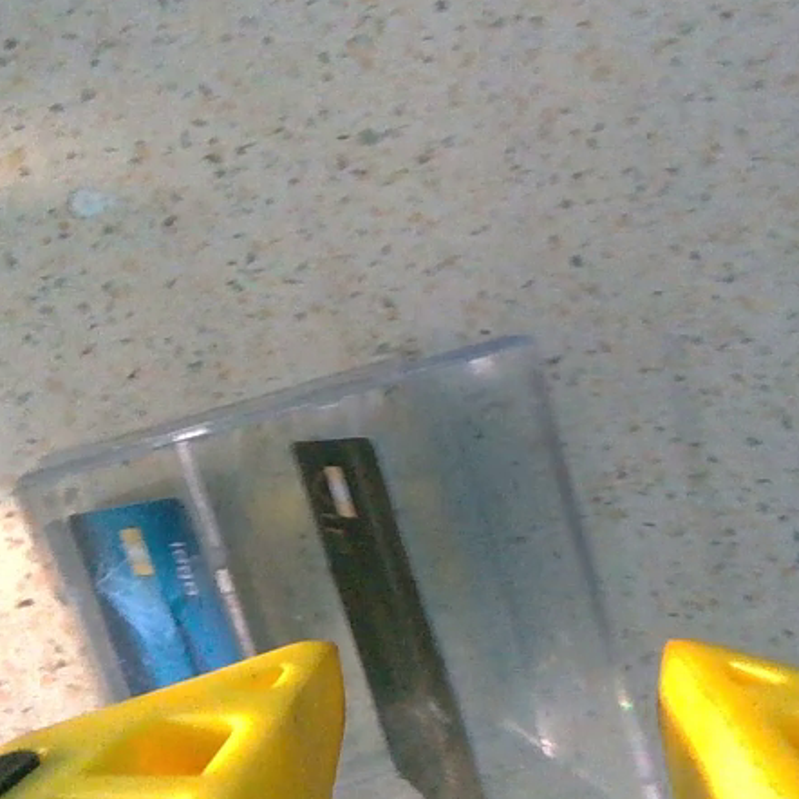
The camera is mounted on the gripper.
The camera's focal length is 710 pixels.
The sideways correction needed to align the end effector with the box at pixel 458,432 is 0.4 in to the left.
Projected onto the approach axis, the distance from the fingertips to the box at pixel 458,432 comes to 3.9 in.
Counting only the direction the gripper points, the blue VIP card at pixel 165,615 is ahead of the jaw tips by 1.9 in.
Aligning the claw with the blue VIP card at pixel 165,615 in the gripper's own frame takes 2.8 in to the left and 1.3 in down.
